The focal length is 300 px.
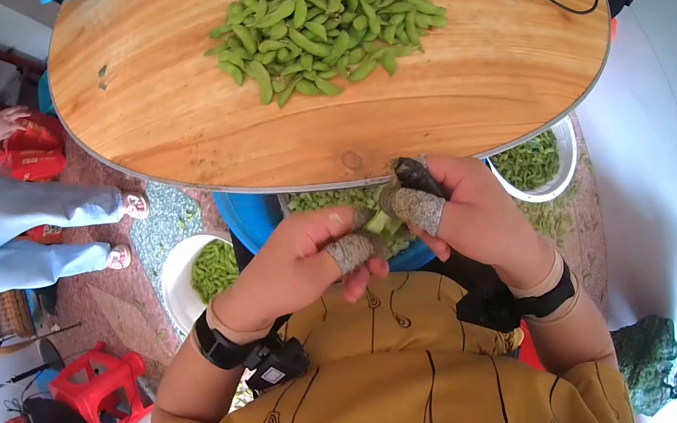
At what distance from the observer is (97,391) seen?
31.46 inches

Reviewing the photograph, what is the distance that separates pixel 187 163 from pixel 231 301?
0.16m

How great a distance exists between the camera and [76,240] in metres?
1.09

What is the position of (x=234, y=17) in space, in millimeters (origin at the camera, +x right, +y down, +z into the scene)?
(-107, -212, 254)

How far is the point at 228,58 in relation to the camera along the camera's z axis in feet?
0.87

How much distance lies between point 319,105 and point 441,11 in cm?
17.4

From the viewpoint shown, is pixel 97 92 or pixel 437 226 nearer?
pixel 437 226

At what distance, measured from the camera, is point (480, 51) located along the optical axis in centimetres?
25.9

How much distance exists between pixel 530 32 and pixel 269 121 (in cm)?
33.0

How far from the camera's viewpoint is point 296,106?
0.887 feet

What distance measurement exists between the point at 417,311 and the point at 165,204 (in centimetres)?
112.0

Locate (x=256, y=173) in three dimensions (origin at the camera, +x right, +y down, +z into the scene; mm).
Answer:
(-77, -37, 271)

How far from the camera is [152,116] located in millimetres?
280

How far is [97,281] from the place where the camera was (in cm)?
109.4

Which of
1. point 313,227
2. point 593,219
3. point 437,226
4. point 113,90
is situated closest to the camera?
point 437,226

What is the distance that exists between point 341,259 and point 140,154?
26.4 centimetres

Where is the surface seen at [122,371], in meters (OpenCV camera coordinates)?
(-1.103, 0.812, 1.047)

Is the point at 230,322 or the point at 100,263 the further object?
the point at 100,263

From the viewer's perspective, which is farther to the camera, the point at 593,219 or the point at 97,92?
the point at 593,219

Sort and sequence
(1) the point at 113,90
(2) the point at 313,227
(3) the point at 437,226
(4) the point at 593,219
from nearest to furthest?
(3) the point at 437,226 < (2) the point at 313,227 < (1) the point at 113,90 < (4) the point at 593,219

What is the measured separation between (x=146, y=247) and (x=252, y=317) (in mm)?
1160

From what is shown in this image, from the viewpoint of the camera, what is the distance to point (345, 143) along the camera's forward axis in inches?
10.50

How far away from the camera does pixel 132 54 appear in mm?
286
